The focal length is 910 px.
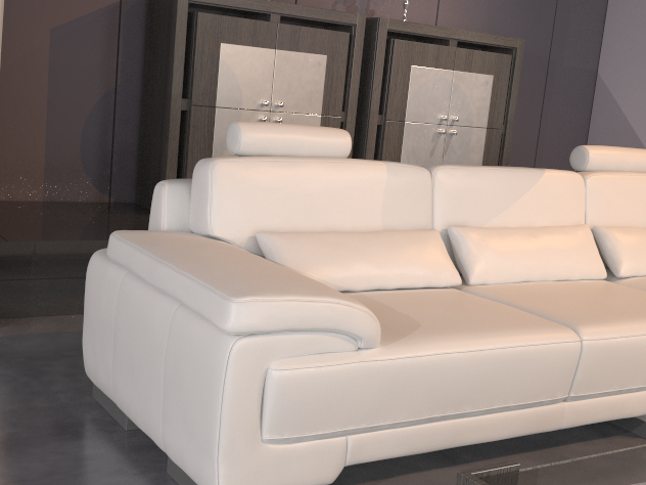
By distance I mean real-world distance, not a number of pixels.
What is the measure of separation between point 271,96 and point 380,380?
2.68 m

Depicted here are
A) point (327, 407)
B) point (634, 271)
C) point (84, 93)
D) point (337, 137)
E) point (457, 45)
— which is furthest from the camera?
point (457, 45)

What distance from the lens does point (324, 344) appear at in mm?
2042

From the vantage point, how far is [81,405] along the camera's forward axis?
2635 mm

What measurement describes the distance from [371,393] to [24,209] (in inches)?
102

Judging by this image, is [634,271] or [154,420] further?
[634,271]

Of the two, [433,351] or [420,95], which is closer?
[433,351]

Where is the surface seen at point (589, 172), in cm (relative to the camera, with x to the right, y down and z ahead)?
(101, -27, 347)

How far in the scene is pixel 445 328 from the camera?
232 centimetres

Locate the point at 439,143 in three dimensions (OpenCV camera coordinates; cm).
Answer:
(66, -56, 520)

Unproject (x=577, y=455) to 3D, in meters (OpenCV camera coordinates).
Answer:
(0.74, 0.62, 2.64)

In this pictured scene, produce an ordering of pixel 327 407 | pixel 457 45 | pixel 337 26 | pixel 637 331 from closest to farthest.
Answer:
pixel 327 407, pixel 637 331, pixel 337 26, pixel 457 45

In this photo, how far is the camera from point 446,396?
225cm

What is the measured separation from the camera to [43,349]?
3117 millimetres

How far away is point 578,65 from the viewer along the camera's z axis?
20.5 ft

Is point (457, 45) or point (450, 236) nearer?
point (450, 236)

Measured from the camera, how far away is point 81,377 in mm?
2879

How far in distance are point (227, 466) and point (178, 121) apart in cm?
263

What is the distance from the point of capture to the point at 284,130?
277 centimetres

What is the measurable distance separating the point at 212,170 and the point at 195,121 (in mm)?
1852

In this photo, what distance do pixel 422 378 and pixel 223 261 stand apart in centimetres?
56

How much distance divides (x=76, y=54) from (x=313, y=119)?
1.22 m

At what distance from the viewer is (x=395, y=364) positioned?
2130mm
